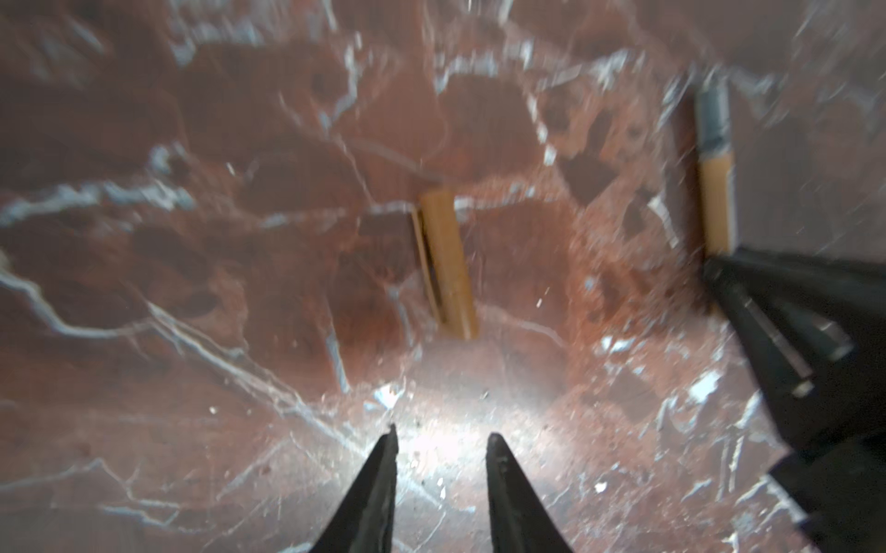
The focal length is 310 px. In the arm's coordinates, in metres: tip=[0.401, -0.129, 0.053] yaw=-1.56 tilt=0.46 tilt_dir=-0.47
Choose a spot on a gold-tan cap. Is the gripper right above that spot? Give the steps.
Gold-tan cap: at (448, 263)
Spot straight below the gripper: (417, 393)
Error right in the picture ~ 0.012 m
Error up in the picture ~ 0.053 m
Picture right, in the arm's axes = (cos(yaw), sin(yaw)) = (cos(-1.56), sin(-1.56)) = (0.011, -1.000)
Picture up, in the arm's axes = (-sin(yaw), cos(yaw)) = (1.000, 0.011)
Move = error right * picture right + error up * picture up = 0.012 * (0.011, -1.000) + 0.053 * (1.000, 0.011) = (0.053, -0.011) m
New position = tip + move = (0.401, -0.129) + (0.053, -0.011) = (0.454, -0.140) m
Distance to move = sqrt(0.053**2 + (-0.011)**2) = 0.054 m
Lined up (within 0.02 m)? 0.054 >= 0.02, so no
